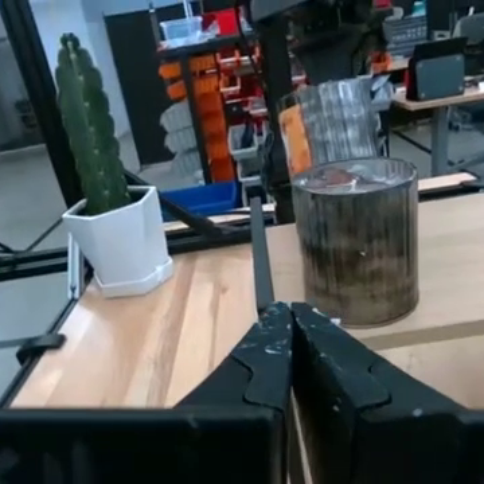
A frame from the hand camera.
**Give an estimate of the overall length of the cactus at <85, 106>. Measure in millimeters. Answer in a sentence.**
The real-world length of the cactus at <85, 106> comes to approximately 242mm.

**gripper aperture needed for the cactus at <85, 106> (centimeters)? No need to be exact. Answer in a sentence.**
The cactus at <85, 106> measures 6cm across.

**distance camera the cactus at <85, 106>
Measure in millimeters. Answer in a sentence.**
The cactus at <85, 106> appears at a camera distance of 591mm.

